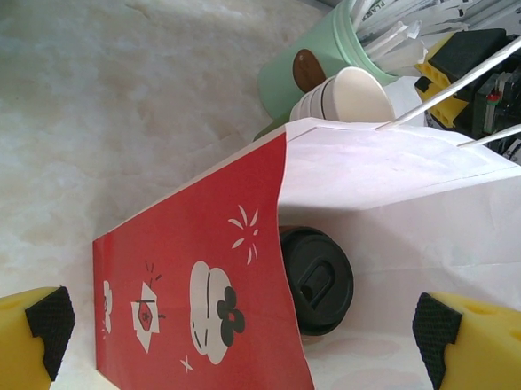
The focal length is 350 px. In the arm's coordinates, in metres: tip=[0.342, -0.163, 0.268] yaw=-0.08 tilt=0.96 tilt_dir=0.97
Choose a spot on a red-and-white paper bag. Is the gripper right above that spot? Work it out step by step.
Red-and-white paper bag: at (389, 186)
Where the gripper would land: (70, 302)
Gap right in the picture ≈ 0.158 m
Gap up in the picture ≈ 0.078 m
Picture right, in the arm's axes = (cos(yaw), sin(yaw)) = (cos(-0.08), sin(-0.08)) = (0.997, -0.080)
Picture up, in the arm's axes = (-sin(yaw), cos(yaw)) = (0.080, 0.997)
Move = gap right × picture right + gap up × picture up = 0.158 × (0.997, -0.080) + 0.078 × (0.080, 0.997) = (0.164, 0.065) m
Target = tip + move = (0.342, -0.163) + (0.164, 0.065) = (0.506, -0.098) m
Distance to move = √(0.164² + 0.065²) = 0.176 m
Lined up (within 0.02 m)? 0.176 ≥ 0.02, so no
